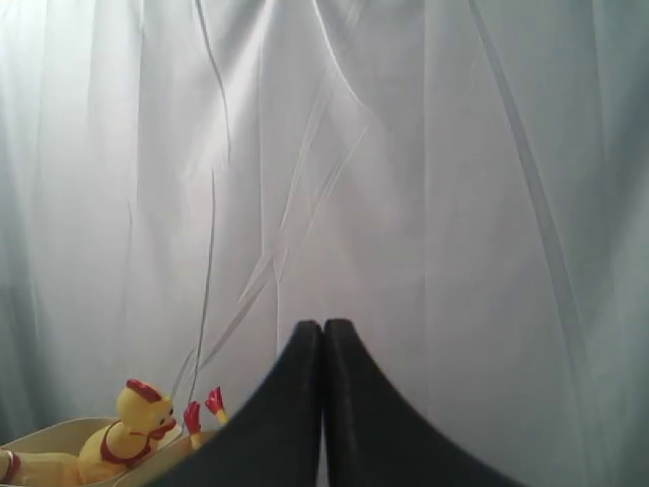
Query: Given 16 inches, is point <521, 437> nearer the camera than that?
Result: no
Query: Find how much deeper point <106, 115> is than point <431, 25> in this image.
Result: 6.8 inches
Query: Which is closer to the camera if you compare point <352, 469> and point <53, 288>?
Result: point <352, 469>
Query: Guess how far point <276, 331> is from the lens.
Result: 33.1 inches
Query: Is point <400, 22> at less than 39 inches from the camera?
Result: yes
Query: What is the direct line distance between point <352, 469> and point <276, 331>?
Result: 31.5 inches
